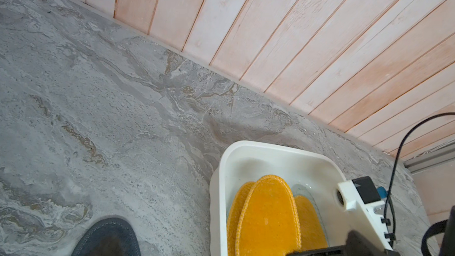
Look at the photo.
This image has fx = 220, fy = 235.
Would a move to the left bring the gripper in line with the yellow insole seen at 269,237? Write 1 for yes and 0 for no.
0
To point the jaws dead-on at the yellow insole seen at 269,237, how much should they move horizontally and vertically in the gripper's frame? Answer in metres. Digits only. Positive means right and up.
(0.046, -0.171)
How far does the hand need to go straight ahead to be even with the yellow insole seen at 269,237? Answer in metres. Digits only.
0.128
